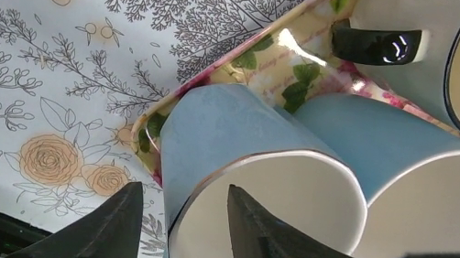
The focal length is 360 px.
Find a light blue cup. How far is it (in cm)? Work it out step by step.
Pixel: (224, 138)
Opposite edges: (165, 203), (365, 202)
Apparent size = √((365 - 165)² + (203 - 202)²) = 200 px
True size ≈ 8.0 cm
Distance from the camera = focal length × true size / apparent size = 360 × 8.0 / 200 = 14.4 cm
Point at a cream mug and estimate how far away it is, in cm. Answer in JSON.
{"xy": [413, 35], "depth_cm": 15.2}
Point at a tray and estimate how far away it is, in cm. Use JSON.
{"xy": [288, 60], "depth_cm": 22.8}
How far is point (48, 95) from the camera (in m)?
0.22
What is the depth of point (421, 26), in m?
0.16
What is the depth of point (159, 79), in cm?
22.4
